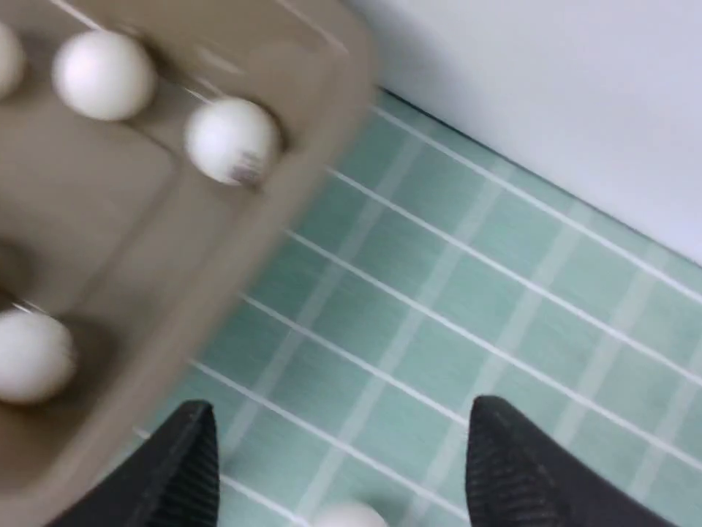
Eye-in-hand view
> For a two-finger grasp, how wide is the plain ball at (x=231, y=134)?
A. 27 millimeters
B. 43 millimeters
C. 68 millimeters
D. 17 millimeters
B
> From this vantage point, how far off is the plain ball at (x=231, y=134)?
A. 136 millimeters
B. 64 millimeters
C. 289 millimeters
C
